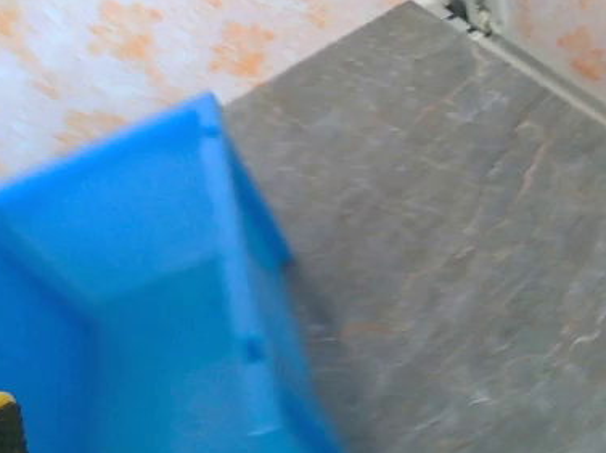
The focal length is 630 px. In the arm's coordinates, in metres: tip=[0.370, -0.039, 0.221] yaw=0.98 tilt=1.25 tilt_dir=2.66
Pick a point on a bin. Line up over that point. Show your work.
Bin: at (116, 336)
Spot straight below the gripper: below the picture
Error right in the picture ≈ -0.211 m
Error up in the picture ≈ 0.168 m
Picture right, in the arm's axes = (cos(yaw), sin(yaw)) = (cos(0.98), sin(0.98)) = (0.557, 0.830)
Picture up, in the arm's axes = (-sin(yaw), cos(yaw)) = (-0.830, 0.557)
Move = error right · picture right + error up · picture up = -0.211 · (0.557, 0.830) + 0.168 · (-0.830, 0.557) = (-0.257, -0.082) m
New position = tip + move = (0.370, -0.039) + (-0.257, -0.082) = (0.113, -0.121) m
Distance to move = √((-0.257)² + (-0.082)²) = 0.270 m
Lined up already (within 0.02 m)? 0.270 ≥ 0.02, so no
